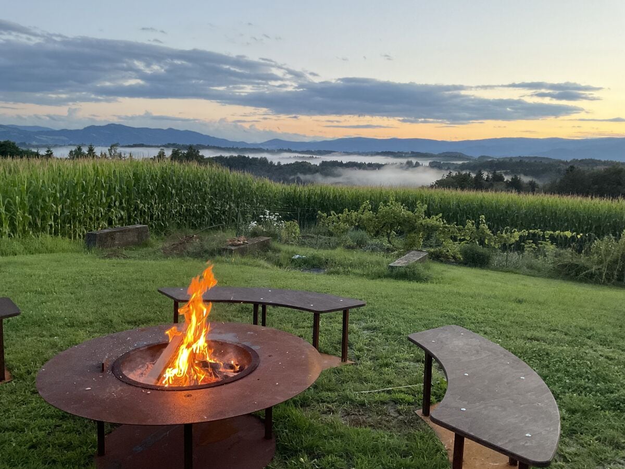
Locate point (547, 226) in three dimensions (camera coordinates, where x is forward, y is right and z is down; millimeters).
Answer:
(15812, 7490, -257)

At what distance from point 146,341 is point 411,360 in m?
2.50

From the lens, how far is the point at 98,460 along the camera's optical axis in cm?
307

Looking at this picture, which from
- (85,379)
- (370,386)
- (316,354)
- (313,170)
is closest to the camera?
(85,379)

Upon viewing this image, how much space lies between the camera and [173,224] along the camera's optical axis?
13375 mm

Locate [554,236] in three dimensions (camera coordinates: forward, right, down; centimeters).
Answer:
(1500, 731, 6)

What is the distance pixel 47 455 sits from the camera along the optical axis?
10.2 ft

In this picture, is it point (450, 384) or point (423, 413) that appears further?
point (423, 413)

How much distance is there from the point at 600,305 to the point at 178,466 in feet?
22.1

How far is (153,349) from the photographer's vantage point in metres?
3.45

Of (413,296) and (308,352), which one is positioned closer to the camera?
(308,352)

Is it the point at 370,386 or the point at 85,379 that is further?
the point at 370,386

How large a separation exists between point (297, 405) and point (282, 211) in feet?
43.5

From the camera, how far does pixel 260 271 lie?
346 inches

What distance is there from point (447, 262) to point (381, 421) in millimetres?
9101

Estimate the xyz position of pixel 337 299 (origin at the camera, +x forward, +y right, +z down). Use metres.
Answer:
(4.79, 0.24, 0.63)

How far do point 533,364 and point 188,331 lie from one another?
3.22 metres

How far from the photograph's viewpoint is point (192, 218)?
14039 mm

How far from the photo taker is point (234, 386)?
9.37 ft

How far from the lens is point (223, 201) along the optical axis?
14836 mm

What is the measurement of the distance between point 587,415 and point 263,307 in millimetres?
2901

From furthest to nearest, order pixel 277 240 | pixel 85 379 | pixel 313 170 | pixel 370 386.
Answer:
pixel 313 170 > pixel 277 240 > pixel 370 386 > pixel 85 379

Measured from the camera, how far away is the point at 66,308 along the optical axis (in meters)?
5.98
